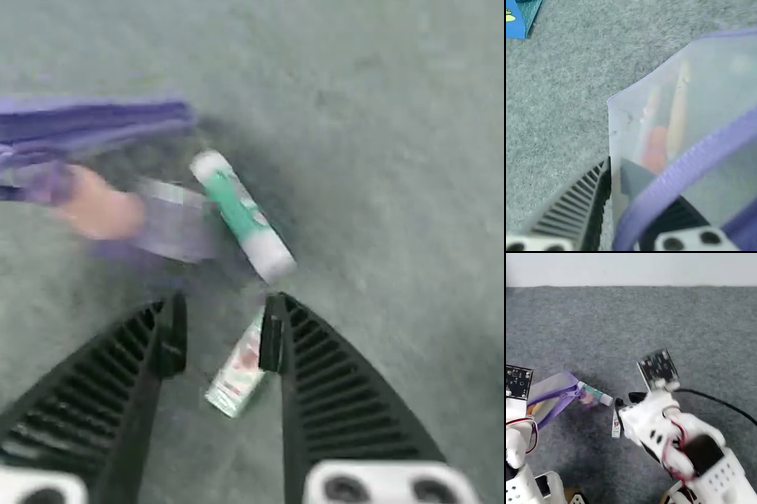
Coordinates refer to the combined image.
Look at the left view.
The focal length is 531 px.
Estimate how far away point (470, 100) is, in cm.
33.3
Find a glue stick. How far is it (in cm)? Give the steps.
Position in the image: (243, 215)
Endpoints: (226, 224), (257, 204)
Size in the image = sqrt((257 - 226)^2 + (224 - 204)^2) = 37 px
Real size: about 2.1 cm
Distance from the camera = focal length * real size / size in the image = 531 * 2.1 / 37 = 30.1 cm
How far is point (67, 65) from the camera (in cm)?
40.5
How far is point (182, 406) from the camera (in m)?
0.275
